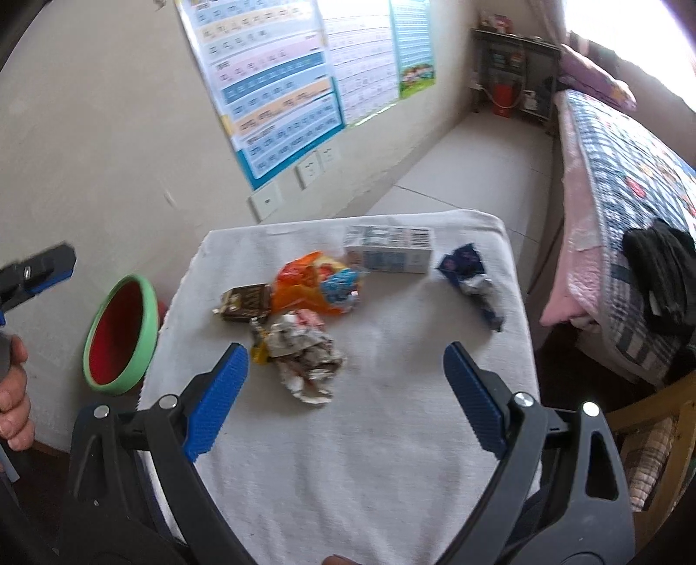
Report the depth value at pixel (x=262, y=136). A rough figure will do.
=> Approx. 60 cm
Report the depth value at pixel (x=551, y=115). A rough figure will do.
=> Approx. 129 cm
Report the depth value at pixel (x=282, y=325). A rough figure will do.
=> Approx. 27 cm
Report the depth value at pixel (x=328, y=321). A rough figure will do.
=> Approx. 33 cm
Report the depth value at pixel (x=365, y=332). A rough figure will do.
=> Approx. 31 cm
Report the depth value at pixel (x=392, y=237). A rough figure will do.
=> Approx. 33 cm
